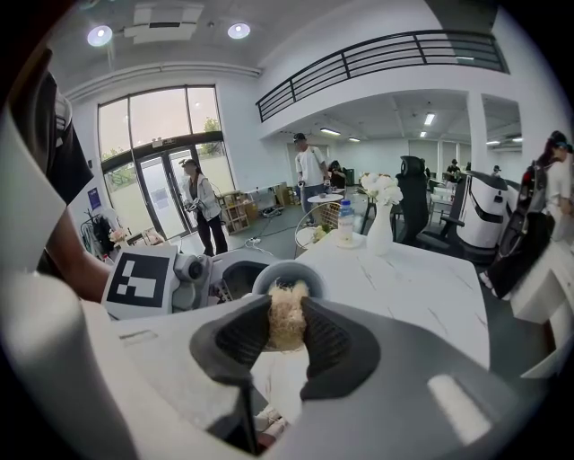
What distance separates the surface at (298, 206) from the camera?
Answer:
405.4 centimeters
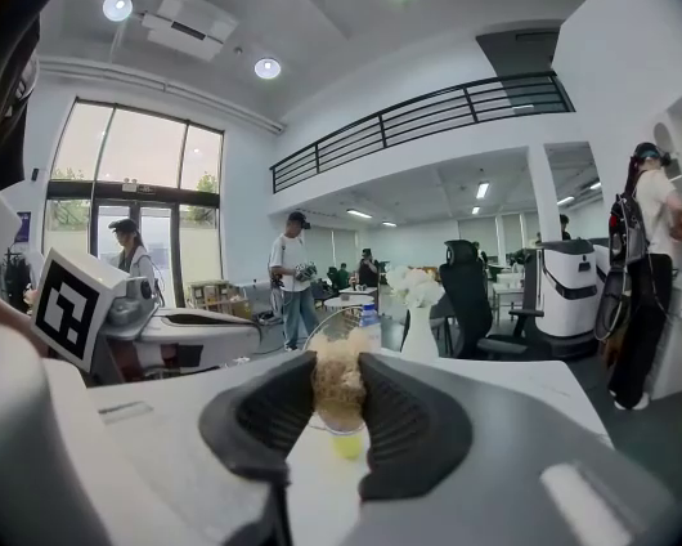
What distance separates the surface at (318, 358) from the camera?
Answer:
10.4 centimeters
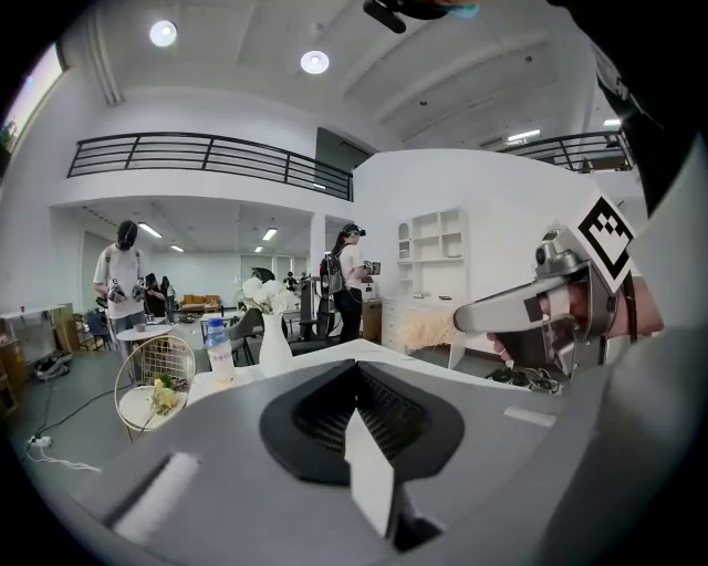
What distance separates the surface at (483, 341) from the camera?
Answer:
169.6 centimeters
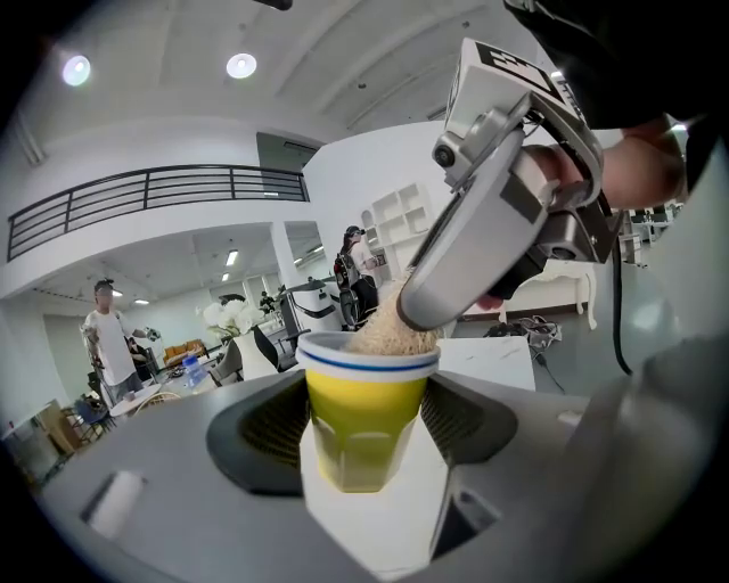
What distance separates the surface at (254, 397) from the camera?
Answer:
6.1 centimeters
